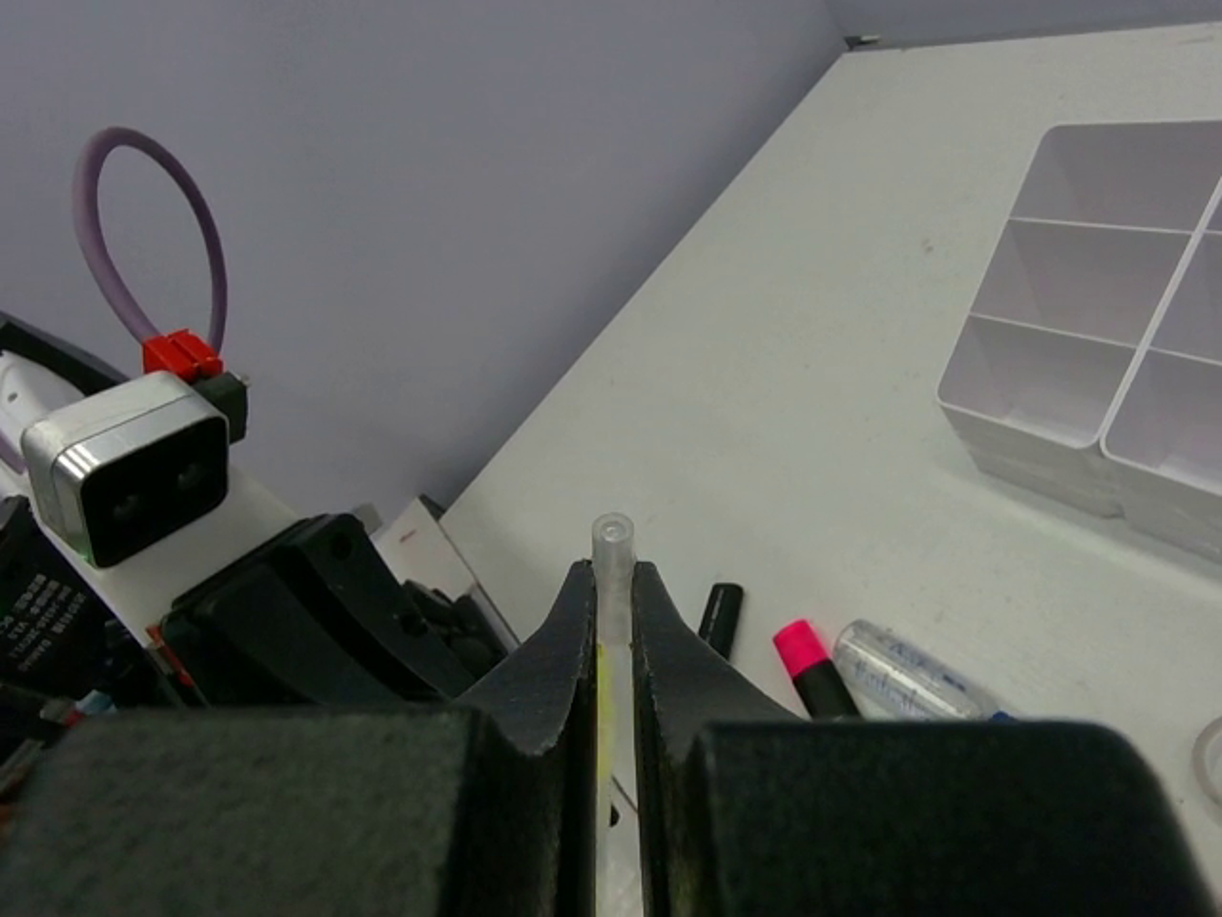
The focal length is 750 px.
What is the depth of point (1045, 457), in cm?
39.3
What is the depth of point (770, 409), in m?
0.61
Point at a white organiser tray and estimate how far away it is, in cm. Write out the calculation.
Location: (1079, 392)
Endpoints: (1079, 127), (1079, 507)
Span in pixels = 507 - 127 = 380 px
Actual span ≈ 20.2 cm
Distance from the camera = focal length × actual span / span in pixels = 750 × 20.2 / 380 = 39.9 cm
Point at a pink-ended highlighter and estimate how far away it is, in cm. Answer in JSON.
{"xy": [816, 679], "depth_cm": 43.5}
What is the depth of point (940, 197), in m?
0.63
